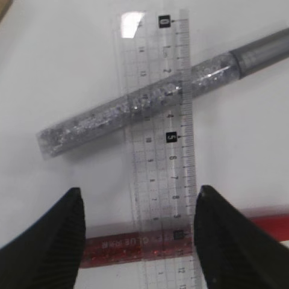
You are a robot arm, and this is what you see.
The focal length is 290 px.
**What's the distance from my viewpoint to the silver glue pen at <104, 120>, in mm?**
Roughly 133 mm.

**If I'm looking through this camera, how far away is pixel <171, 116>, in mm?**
132 mm.

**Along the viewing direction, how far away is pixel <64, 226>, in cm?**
Pixel <64, 226> sits about 9.1 cm away.

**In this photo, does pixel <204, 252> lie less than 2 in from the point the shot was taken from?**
no

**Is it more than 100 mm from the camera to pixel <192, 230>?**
yes

